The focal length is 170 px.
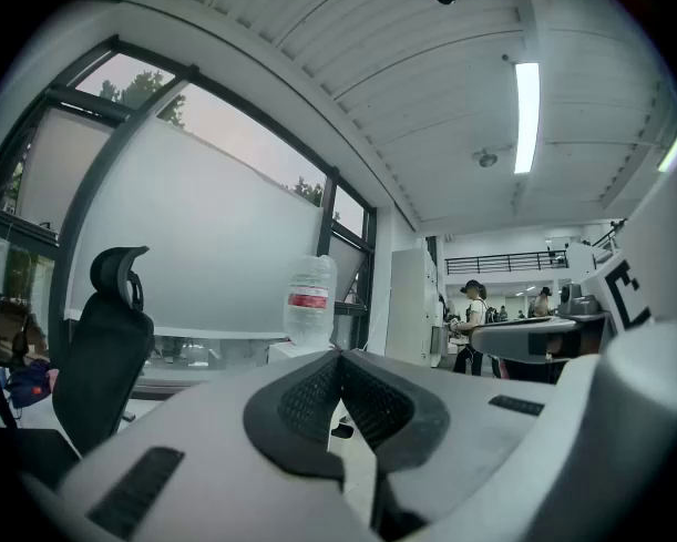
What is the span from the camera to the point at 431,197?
239.3 cm

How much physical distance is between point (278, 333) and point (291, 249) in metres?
0.68

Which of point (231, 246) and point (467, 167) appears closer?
point (231, 246)

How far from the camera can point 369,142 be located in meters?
1.64

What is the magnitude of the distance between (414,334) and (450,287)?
5726 mm

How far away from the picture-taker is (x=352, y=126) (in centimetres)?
141.6

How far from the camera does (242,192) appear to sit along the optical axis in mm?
1024

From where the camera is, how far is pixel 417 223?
3030 mm

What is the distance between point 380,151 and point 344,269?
1527mm

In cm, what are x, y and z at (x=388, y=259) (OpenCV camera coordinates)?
(63.5, -14.1, 207.8)

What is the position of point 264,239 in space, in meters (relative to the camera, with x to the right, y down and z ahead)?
(-0.548, -0.229, 1.166)

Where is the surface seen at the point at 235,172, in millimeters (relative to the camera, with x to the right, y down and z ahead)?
(-731, -699, 975)

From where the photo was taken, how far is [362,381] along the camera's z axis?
0.257ft

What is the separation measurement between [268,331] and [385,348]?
1312 millimetres

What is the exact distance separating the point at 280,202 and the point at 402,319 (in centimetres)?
170.5

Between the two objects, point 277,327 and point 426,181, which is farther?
point 426,181

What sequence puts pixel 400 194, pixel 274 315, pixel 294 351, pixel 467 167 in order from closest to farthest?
pixel 294 351, pixel 274 315, pixel 467 167, pixel 400 194

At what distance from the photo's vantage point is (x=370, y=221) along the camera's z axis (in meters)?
2.36

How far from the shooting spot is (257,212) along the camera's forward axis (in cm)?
112.1

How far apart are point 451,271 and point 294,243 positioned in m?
6.86

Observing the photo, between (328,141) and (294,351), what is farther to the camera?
(328,141)

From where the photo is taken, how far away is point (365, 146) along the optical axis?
62.99 inches

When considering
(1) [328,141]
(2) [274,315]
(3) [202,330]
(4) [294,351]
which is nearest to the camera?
(4) [294,351]
